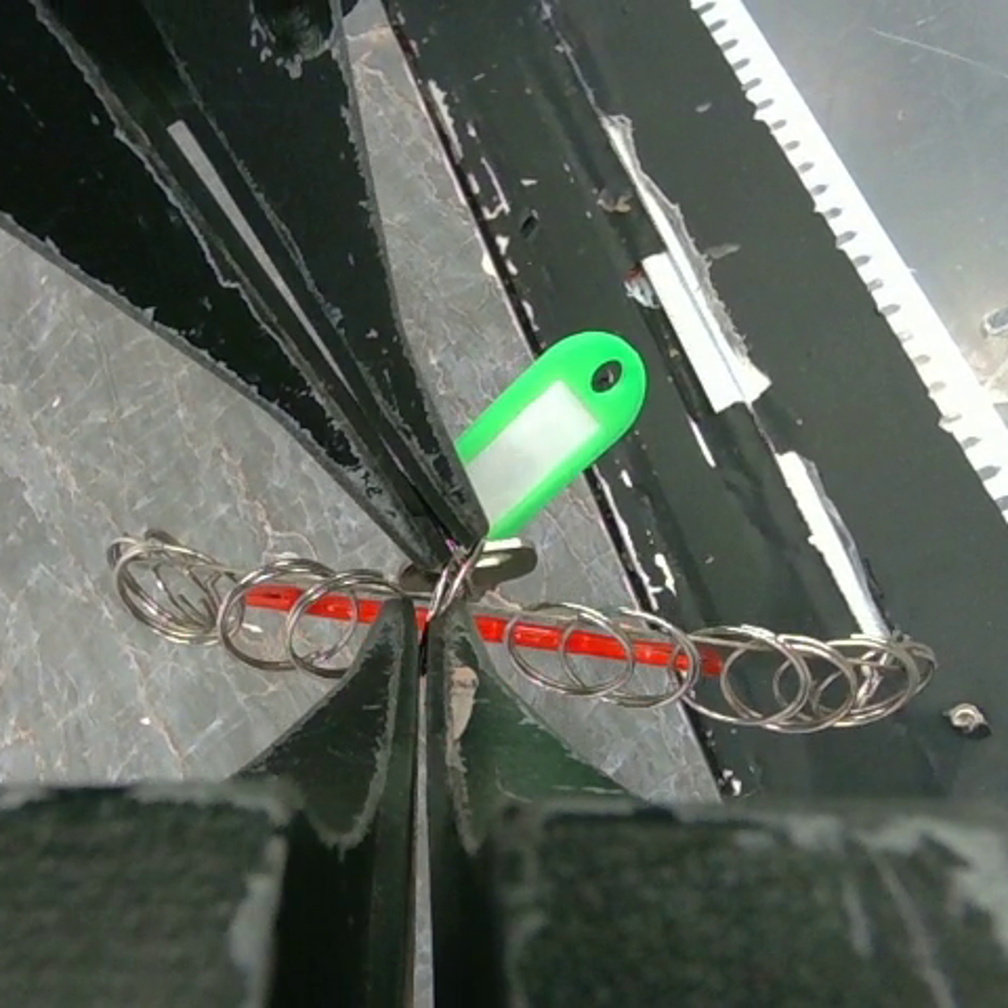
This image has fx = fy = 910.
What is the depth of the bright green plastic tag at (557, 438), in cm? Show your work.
True size ≈ 1.8 cm
Edge pixels: (507, 389), (586, 467)
Size in the image = √((586 − 507)² + (467 − 389)²) = 111 px
Distance from the camera = focal length × true size / size in the image = 910 × 1.8 / 111 = 14.8 cm
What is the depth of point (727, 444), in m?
0.324
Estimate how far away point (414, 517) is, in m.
0.127
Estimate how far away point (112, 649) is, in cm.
40.3
